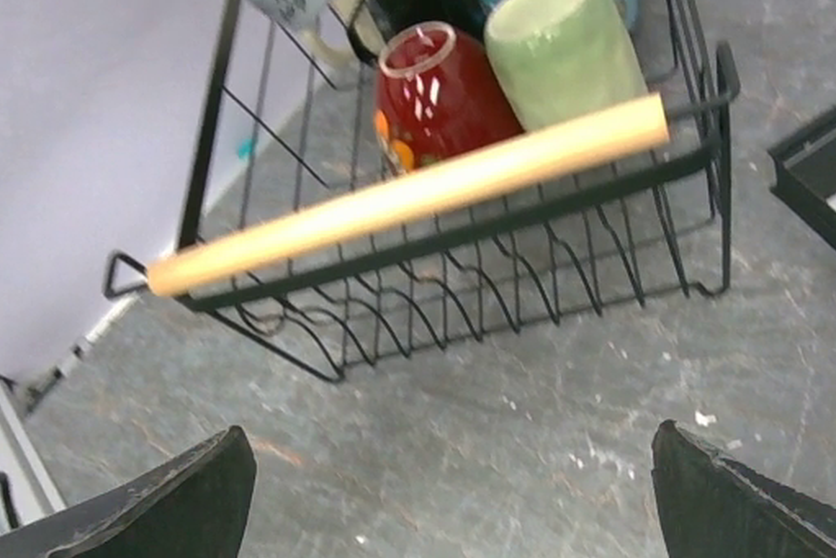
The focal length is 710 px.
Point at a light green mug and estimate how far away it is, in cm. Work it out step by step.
Position in the image: (560, 49)
Edge pixels: (493, 67), (622, 24)
Apparent span = sqrt((622 - 493)^2 + (67 - 24)^2) = 136 px
Physical span: about 8.2 cm
Distance = focal length * physical span / apparent span = 710 * 8.2 / 136 = 42.8 cm
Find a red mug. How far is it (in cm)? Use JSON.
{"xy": [444, 115], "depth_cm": 47.1}
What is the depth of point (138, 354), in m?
0.634
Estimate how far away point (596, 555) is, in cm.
39.7
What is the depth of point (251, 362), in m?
0.572
